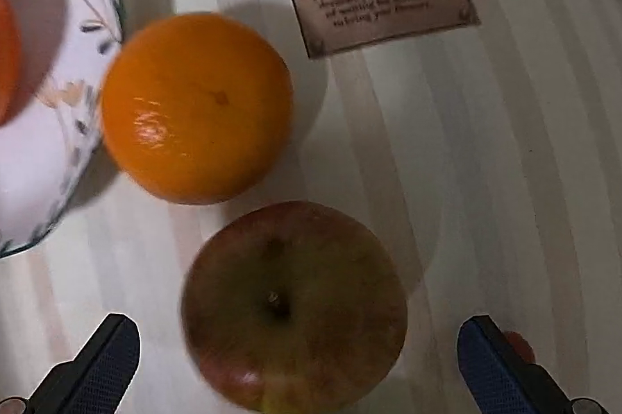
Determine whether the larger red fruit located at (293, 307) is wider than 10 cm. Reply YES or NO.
NO
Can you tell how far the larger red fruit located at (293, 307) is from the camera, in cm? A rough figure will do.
10 cm
